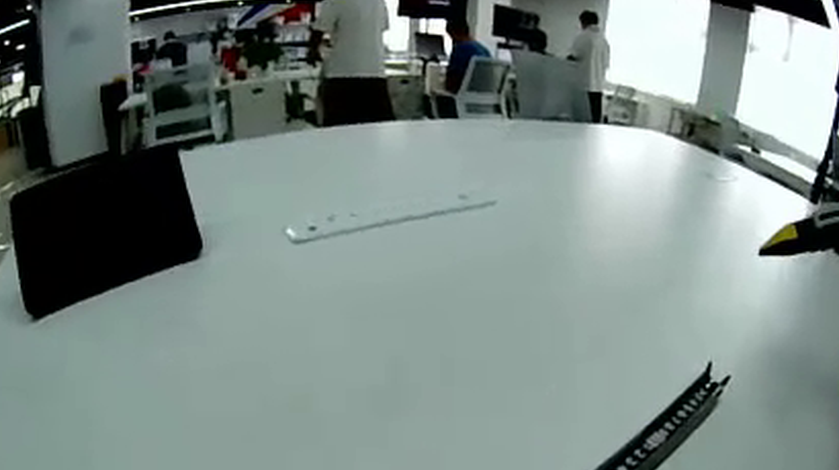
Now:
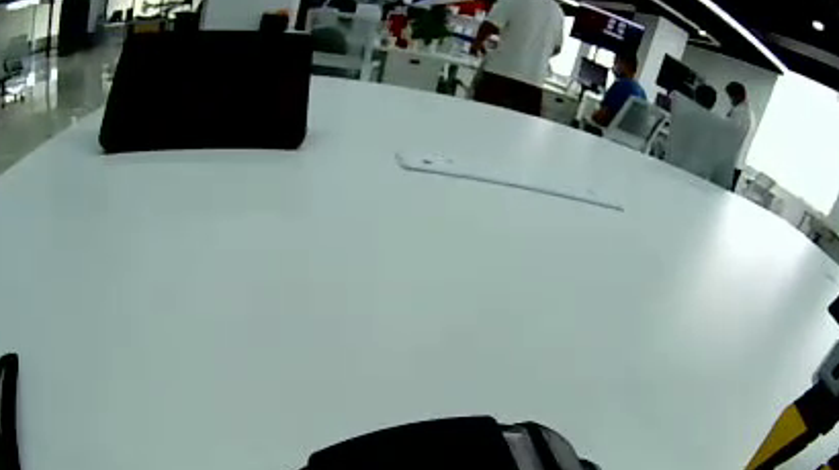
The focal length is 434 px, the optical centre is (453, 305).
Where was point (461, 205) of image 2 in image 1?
[360, 262]
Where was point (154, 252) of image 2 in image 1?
[142, 411]
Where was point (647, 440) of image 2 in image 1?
[569, 414]
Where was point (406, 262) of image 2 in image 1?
[340, 340]
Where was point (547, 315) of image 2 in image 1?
[462, 342]
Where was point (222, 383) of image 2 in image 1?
out of view
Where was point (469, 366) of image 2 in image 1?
[422, 411]
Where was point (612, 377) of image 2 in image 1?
[528, 373]
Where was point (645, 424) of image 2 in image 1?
[564, 401]
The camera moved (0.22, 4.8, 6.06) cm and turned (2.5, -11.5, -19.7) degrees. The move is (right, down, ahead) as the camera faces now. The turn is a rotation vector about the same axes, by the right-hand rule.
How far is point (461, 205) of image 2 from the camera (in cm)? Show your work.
Same point in image 1: (360, 262)
Lens distortion: small
Without the rotation = (360, 262) rotated by (-2.5, 11.5, 19.7) degrees = (463, 268)
Shift in y = 268 − 205 = 63 px
Pixels from centre = 268 − 305 = -37 px
Depth = (focal length × move down − pixels from centre × move ahead) ÷ shift = (434 × 4.8 − (-37) × 6.06) ÷ 63 = (2083.2 − (-224.22)) ÷ 63 = 2307.42 ÷ 63 = 36.6 cm
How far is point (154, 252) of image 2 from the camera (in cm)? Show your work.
Same point in image 1: (142, 411)
Lens distortion: too large to triangulate
Depth ≈ 21.4 cm
